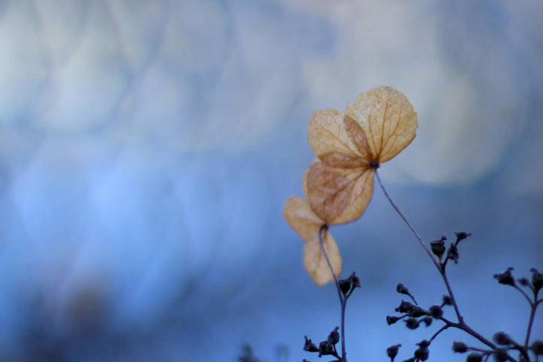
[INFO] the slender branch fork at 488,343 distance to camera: 16.8 cm
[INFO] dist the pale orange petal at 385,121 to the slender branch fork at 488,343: 5.6 cm
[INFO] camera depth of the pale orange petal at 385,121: 19.8 cm
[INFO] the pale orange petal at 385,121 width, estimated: 1.5 cm
